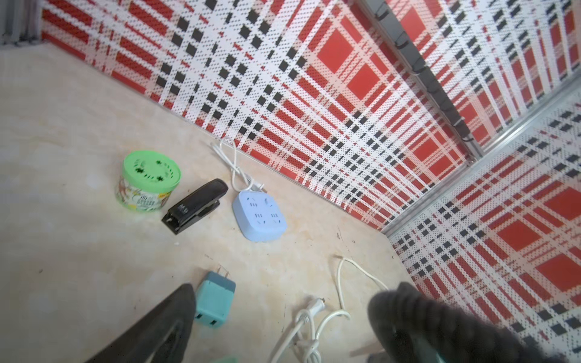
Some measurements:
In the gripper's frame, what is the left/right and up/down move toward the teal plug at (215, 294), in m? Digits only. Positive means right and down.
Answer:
-0.094, 0.137
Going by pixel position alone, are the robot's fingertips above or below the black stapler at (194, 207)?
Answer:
below
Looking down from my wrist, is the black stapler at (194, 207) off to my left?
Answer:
yes
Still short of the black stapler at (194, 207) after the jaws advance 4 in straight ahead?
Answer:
yes
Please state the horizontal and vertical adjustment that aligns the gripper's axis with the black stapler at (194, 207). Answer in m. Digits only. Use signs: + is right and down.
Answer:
-0.143, 0.079
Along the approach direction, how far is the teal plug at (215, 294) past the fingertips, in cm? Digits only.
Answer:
10.1
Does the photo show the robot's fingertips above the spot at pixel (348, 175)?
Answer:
no
